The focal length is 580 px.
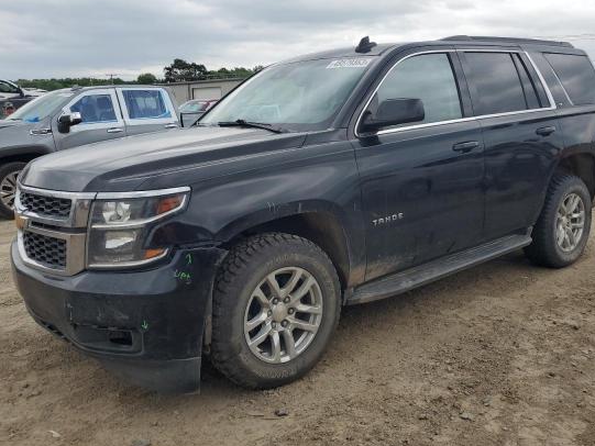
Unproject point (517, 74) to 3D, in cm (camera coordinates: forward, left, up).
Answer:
(470, -182, 124)

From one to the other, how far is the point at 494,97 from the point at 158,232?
2945 millimetres

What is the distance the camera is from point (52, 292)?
2.90 metres

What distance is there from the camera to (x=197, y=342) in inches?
112

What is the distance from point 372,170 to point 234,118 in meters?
1.23

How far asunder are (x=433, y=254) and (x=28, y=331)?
2923mm

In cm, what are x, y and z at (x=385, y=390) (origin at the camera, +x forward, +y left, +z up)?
(319, -49, -92)

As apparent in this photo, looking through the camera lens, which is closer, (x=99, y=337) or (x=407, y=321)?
(x=99, y=337)

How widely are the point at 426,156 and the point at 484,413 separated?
165 cm

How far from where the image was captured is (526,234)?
477 centimetres

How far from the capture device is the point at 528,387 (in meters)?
3.15

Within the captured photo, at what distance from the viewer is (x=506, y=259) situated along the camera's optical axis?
554 cm

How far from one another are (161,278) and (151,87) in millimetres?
7675

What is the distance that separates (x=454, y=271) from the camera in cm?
403

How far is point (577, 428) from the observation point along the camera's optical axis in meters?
2.75

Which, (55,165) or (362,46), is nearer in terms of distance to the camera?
(55,165)

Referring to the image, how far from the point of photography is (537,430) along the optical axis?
2.76 m

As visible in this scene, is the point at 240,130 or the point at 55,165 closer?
the point at 55,165

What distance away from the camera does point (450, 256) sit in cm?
415

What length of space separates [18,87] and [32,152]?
16.2m

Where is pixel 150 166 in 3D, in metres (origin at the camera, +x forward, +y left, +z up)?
(2.87, 0.73, 0.28)
